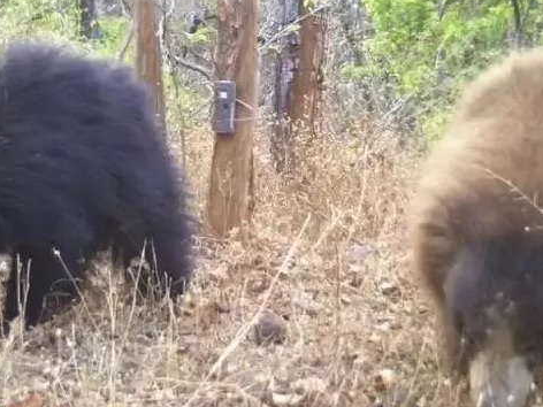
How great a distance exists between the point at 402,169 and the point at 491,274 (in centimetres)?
429

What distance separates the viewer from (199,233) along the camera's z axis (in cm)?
701

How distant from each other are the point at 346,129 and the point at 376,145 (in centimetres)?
104

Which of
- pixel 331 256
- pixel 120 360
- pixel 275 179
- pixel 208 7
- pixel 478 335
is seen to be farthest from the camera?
pixel 208 7

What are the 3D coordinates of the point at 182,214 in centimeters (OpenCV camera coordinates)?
(-50, 6, 596)

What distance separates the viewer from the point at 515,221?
387cm

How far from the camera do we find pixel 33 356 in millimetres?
4897

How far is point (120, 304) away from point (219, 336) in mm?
518

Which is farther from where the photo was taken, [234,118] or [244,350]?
[234,118]

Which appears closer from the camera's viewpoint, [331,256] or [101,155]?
[101,155]

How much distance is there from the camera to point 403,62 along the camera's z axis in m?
12.5

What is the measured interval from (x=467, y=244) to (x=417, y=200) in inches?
23.3

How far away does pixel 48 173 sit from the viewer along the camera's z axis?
524 cm

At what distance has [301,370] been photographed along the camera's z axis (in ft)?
15.7

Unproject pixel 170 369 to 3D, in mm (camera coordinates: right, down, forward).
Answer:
(-436, 720, 4567)

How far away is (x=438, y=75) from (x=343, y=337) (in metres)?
8.30

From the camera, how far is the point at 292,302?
567 centimetres

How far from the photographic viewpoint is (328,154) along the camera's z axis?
26.3 feet

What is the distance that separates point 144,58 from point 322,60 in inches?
84.5

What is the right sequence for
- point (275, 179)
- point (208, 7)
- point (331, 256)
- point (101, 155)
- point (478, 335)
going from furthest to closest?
point (208, 7), point (275, 179), point (331, 256), point (101, 155), point (478, 335)

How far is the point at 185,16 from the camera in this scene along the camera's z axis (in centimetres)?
1360

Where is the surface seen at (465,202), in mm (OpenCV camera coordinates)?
(735, -2, 4053)

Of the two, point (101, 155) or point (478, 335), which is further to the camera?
point (101, 155)
